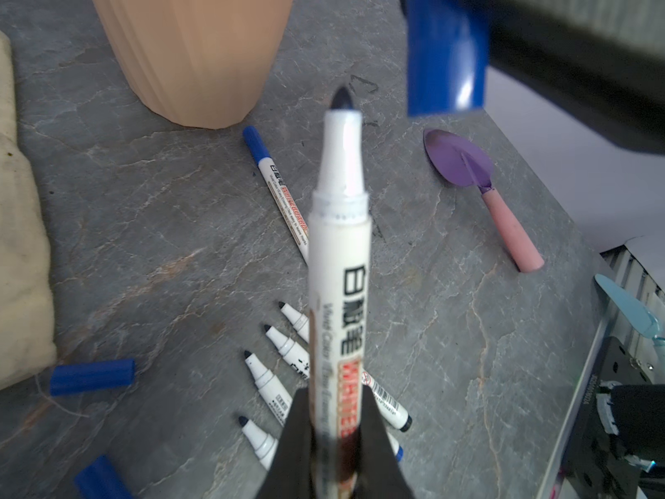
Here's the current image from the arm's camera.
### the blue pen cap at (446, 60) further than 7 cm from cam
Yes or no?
no

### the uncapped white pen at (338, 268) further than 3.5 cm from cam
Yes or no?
yes

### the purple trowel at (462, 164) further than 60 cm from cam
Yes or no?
no

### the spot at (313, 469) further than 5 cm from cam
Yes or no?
yes

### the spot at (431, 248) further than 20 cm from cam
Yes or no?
yes

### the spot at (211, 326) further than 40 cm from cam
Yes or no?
no

